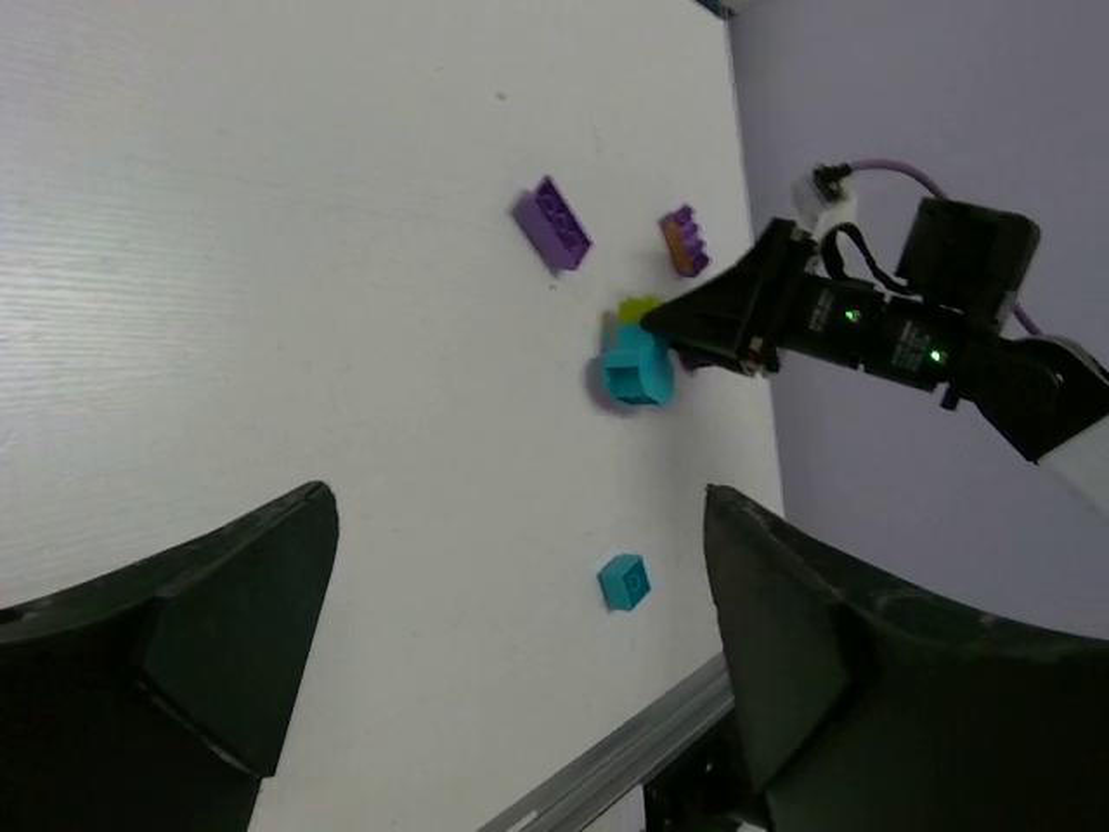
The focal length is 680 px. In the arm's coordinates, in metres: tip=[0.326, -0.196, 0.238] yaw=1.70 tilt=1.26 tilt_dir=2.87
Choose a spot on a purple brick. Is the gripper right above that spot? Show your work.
Purple brick: at (544, 217)
Going straight down, the gripper lands at: (129, 521)
Error right in the image ≈ 0.228 m
Error up in the image ≈ 0.218 m
Image right, in the arm's axes = (cos(yaw), sin(yaw)) = (cos(1.70), sin(1.70)) = (-0.129, 0.992)
Image up, in the arm's axes = (-sin(yaw), cos(yaw)) = (-0.992, -0.129)
Move = error right × image right + error up × image up = 0.228 × (-0.129, 0.992) + 0.218 × (-0.992, -0.129) = (-0.246, 0.198) m
Goal = tip + move = (0.326, -0.196) + (-0.246, 0.198) = (0.080, 0.002) m
Distance to move = √((-0.246)² + 0.198²) = 0.316 m
Lined up (within 0.02 m)? 0.316 ≥ 0.02, so no
